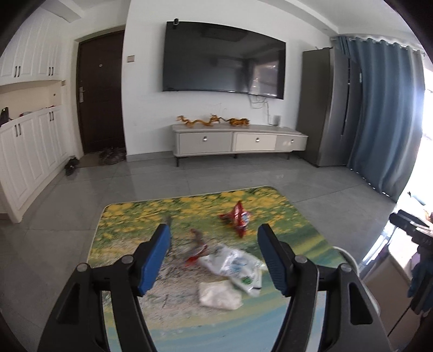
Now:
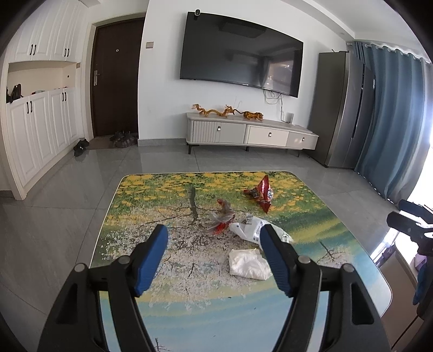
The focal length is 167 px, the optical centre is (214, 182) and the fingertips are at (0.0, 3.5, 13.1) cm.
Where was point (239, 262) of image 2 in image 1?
[208, 294]
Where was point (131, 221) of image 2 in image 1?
[112, 254]
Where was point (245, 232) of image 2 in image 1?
[215, 265]
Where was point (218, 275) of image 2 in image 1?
[189, 305]
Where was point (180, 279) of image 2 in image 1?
[156, 309]
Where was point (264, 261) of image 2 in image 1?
[234, 291]
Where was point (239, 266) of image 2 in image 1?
[208, 297]
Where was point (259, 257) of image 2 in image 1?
[229, 289]
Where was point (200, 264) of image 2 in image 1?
[173, 296]
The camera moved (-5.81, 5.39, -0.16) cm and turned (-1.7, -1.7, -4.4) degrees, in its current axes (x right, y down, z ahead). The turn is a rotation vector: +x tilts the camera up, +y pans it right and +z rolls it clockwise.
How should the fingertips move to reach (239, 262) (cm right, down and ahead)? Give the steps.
Match in image 1: (208, 294)
Lens distortion: too large to triangulate
Depth by eye ≈ 24.7 cm
Right of the camera ≈ 4.1 cm
Down from the camera ≈ 13.0 cm
From the fingertips = (right, down, depth) − fingertips = (4.1, 13.0, 24.7) − (0.0, 3.5, 13.1) = (4.1, 9.5, 11.6) cm
Between the fingers? no
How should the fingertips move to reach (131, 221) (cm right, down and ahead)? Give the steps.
Match in image 1: (112, 254)
Lens distortion: too large to triangulate
Depth by eye ≈ 31.2 cm
Right of the camera ≈ -17.3 cm
Down from the camera ≈ 8.2 cm
From the fingertips = (right, down, depth) − fingertips = (-17.3, 8.2, 31.2) − (0.0, 3.5, 13.1) = (-17.3, 4.7, 18.1) cm
Between the fingers? no
